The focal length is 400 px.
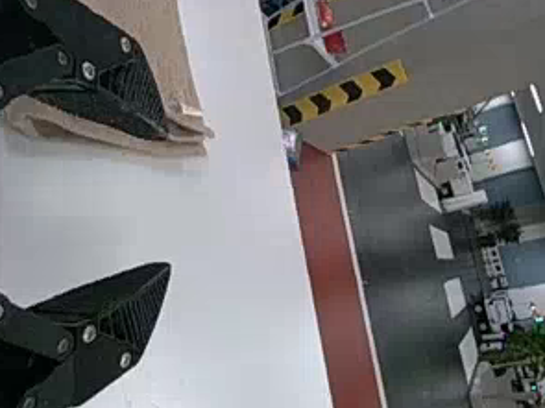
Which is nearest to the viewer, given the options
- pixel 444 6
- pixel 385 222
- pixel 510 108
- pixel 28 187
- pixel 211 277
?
pixel 28 187

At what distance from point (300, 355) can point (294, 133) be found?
189.3 cm

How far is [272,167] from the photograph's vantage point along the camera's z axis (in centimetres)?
51.0

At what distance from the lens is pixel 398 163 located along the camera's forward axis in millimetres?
5508

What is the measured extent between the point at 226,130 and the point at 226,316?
19.9 cm

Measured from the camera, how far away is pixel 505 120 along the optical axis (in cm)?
1213.8

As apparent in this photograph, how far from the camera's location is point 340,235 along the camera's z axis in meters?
3.04

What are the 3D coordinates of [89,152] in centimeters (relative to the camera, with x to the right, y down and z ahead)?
(-12.8, -3.6, 29.5)

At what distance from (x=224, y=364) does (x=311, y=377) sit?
0.15 m

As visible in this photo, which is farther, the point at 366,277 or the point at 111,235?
the point at 366,277

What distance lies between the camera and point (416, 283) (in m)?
4.62

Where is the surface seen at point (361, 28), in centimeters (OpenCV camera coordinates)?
(48.8, -96.4, 214.7)

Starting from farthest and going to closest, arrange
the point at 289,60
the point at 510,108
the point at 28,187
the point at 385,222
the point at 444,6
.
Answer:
the point at 510,108 > the point at 385,222 > the point at 289,60 > the point at 444,6 > the point at 28,187

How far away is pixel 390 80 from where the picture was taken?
207.9 centimetres

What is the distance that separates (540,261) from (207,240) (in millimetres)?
14172

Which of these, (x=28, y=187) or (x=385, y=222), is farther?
(x=385, y=222)

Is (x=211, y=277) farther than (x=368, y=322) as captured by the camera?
No

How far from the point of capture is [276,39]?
2468 millimetres

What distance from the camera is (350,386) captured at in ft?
8.41

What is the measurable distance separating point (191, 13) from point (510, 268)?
14160mm

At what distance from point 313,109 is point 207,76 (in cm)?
194.9

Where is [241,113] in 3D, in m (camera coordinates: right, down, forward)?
(-0.036, -0.107, 0.481)

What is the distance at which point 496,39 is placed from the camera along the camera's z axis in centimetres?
181.9
